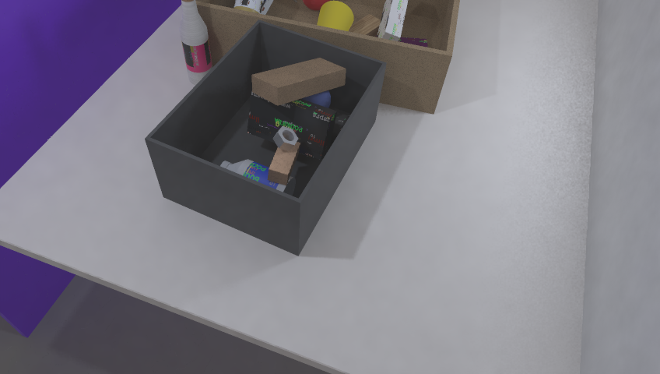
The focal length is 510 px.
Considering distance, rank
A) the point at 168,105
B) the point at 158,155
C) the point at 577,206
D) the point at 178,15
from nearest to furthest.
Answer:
1. the point at 158,155
2. the point at 577,206
3. the point at 168,105
4. the point at 178,15

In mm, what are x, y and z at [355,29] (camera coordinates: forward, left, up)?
(1319, -65, 407)

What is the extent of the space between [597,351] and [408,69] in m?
0.661

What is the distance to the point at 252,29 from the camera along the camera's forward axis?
1089 millimetres

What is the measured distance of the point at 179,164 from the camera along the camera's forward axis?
0.895 meters

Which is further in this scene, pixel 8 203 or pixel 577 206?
pixel 577 206

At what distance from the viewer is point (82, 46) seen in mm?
1357

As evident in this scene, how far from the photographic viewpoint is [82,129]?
1109 mm

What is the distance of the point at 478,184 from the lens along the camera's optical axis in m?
1.091

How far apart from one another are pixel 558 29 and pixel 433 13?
365 millimetres

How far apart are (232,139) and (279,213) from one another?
1.037 feet

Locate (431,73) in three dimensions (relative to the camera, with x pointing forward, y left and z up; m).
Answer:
(1.125, -0.224, 0.250)

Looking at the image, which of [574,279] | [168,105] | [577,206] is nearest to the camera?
[574,279]

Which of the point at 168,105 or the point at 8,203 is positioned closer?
the point at 8,203

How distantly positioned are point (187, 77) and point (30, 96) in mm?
386

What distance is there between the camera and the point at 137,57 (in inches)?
49.88

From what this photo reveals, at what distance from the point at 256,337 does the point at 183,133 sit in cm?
40.9

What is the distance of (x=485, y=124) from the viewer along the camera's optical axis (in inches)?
47.43

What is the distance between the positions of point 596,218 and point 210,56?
0.900m

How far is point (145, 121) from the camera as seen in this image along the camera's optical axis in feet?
3.732

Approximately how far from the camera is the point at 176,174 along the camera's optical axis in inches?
36.46

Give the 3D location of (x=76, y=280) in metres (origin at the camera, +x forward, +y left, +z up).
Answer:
(1.639, 0.814, -0.301)
